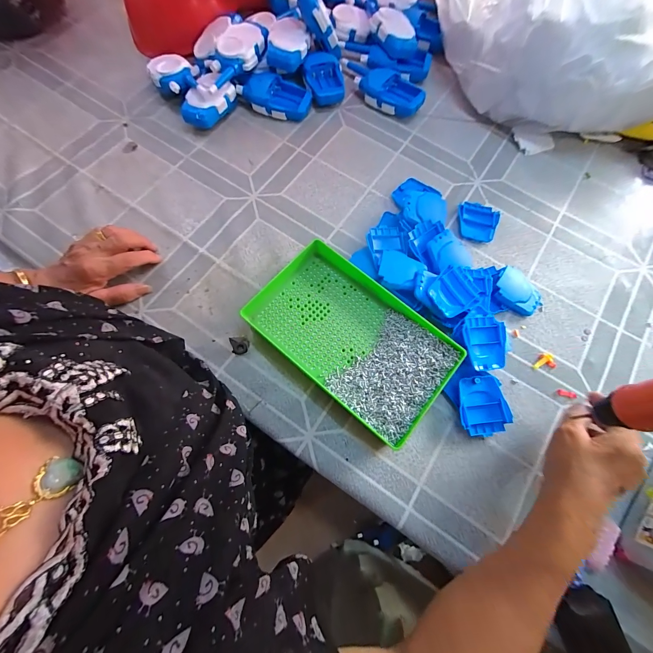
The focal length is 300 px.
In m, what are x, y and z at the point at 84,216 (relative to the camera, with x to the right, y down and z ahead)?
(-0.353, -0.160, 0.432)

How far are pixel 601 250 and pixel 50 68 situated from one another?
936 mm

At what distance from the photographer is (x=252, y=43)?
467 millimetres

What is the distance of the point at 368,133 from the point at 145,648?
0.609 metres

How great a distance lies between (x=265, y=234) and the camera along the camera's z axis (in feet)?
1.423

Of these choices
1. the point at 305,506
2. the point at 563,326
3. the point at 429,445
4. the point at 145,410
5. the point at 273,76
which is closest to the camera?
the point at 145,410

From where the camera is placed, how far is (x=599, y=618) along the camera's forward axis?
0.877 ft

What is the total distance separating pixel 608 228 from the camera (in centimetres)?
43.8

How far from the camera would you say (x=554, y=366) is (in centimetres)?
37.5

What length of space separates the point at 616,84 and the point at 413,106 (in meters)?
0.255

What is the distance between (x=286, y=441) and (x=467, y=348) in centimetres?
24.4

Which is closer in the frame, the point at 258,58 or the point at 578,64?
the point at 578,64

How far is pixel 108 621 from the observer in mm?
129

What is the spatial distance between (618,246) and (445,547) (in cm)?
47.1

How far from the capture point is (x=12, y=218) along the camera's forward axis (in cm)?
41.4

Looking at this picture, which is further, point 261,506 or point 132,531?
point 261,506

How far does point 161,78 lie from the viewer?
1.528 ft

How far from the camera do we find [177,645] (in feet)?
0.453

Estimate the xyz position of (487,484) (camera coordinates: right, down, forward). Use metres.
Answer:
(0.184, 0.181, 0.340)

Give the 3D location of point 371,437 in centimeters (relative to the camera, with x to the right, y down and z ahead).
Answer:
(5.4, 13.2, 35.5)

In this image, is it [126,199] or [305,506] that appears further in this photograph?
[305,506]

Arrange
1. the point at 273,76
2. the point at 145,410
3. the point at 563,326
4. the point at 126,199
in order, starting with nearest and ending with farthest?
the point at 145,410 → the point at 563,326 → the point at 126,199 → the point at 273,76

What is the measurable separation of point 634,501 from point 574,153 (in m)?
0.495
